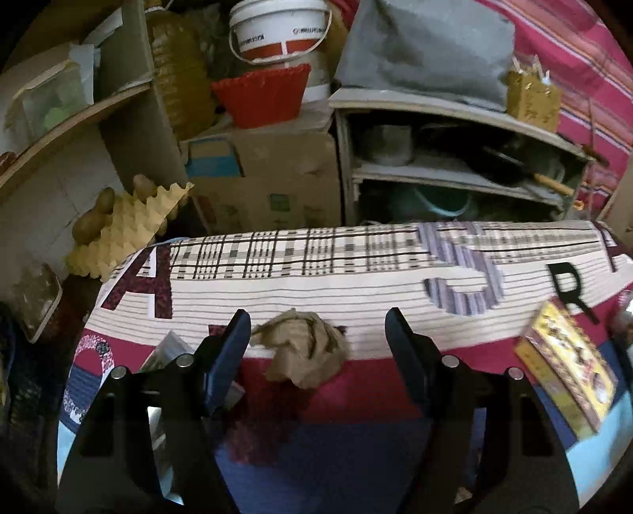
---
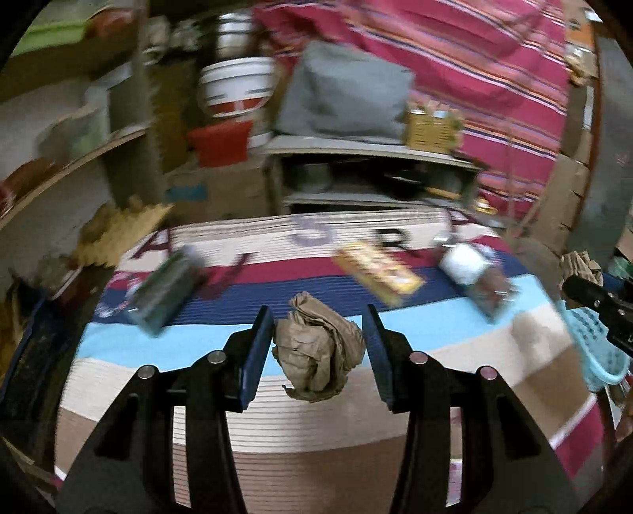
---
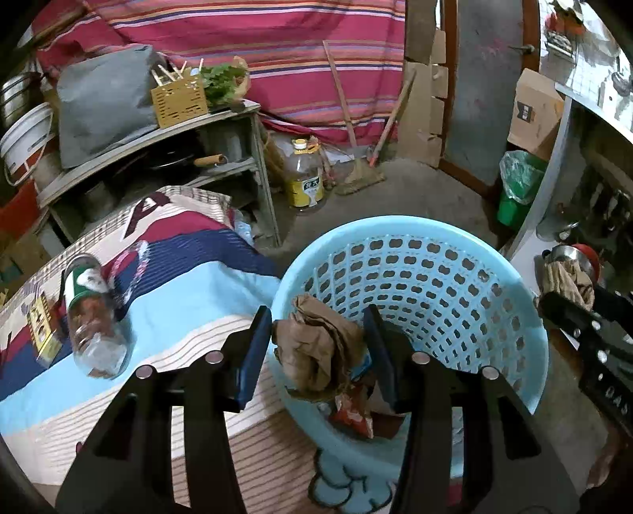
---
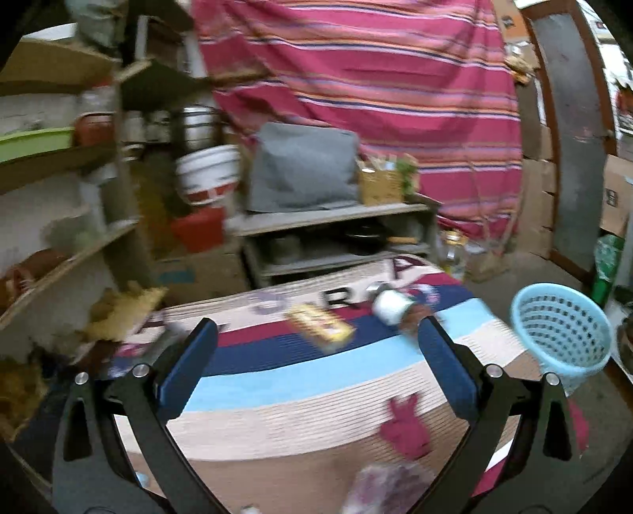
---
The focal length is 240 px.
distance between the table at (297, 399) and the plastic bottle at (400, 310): 0.196 m
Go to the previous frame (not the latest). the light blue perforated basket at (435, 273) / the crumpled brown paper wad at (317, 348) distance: 0.231 m
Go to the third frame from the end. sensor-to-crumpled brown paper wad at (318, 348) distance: 0.096 m
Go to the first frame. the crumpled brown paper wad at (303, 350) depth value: 0.118 m
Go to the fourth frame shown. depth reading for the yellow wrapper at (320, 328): 0.381 m
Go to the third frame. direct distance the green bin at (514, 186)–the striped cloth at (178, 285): 1.016 m
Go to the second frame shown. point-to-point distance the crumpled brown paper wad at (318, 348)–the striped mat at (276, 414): 0.148 m
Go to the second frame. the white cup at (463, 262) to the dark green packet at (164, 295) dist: 0.387 m
